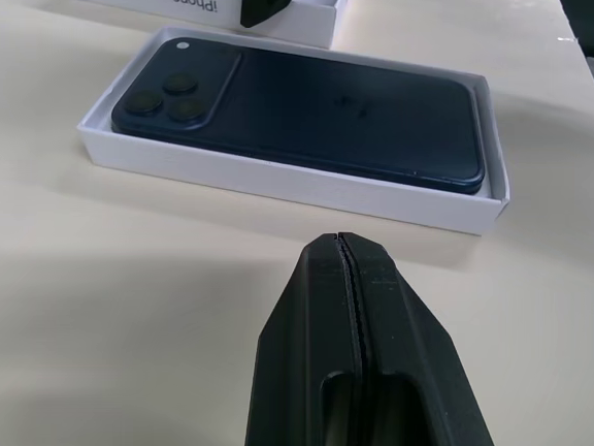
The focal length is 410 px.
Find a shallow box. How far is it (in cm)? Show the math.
Position in the image: (281, 177)
Edges: (109, 88), (502, 159)
Apparent size = sqrt((502 - 109)**2 + (159 - 88)**2) = 399 px
True size ~ 17.1 cm
Distance from the camera = focal length * true size / apparent size = 410 * 17.1 / 399 = 17.6 cm
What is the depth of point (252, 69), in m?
0.193
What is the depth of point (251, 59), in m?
0.198
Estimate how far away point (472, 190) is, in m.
0.163
